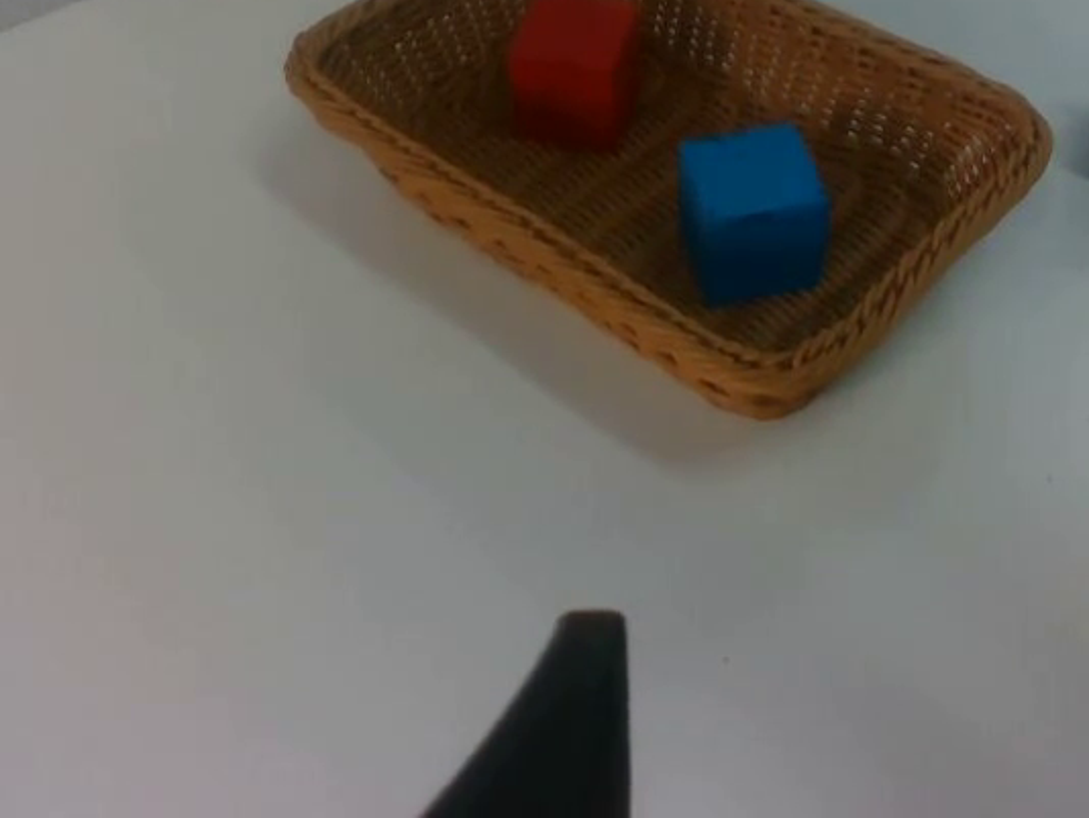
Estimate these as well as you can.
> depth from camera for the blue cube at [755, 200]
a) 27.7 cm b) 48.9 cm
b
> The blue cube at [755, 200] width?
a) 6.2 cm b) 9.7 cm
a
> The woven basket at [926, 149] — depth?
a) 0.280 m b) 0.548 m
b
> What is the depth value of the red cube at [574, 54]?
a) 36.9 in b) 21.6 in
b
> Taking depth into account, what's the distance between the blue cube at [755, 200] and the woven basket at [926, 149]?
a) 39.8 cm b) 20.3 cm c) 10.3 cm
c
